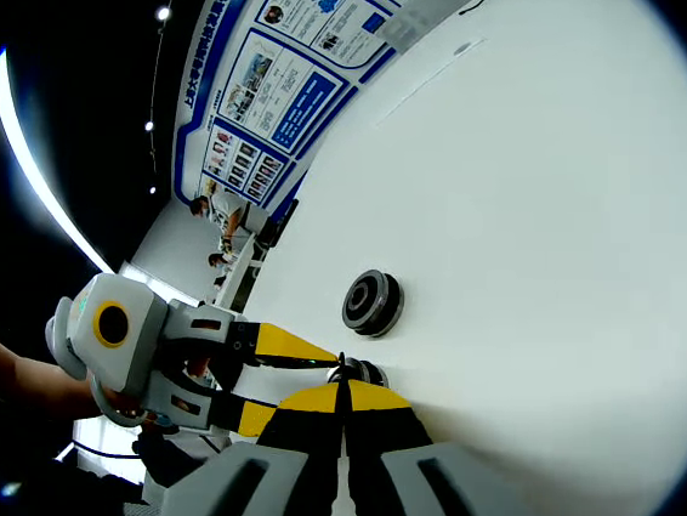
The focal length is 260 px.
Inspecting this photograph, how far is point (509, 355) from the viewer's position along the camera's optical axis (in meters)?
0.083

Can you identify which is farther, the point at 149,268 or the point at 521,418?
the point at 149,268

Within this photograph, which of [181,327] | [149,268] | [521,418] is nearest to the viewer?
[521,418]

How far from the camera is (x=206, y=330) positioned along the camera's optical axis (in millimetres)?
142

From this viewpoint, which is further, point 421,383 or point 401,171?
point 401,171

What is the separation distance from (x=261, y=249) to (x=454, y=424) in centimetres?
228.2

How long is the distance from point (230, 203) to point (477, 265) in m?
2.424

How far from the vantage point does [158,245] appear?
12.384ft

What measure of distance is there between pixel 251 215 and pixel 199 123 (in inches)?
61.11

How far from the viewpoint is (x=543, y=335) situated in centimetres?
7.4

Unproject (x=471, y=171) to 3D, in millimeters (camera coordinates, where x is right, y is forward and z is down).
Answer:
(90, 157, -61)

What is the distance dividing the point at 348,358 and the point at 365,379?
0.016m

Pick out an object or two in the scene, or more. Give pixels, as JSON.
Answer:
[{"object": "held wheel", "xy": [365, 375]}]

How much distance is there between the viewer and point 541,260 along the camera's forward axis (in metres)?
0.088

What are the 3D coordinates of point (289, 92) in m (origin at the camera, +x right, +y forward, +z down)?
(-0.513, 2.046, -1.573)

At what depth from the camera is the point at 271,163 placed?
2.946 m

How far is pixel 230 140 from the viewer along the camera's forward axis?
2711 millimetres

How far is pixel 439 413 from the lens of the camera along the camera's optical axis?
9.4 centimetres
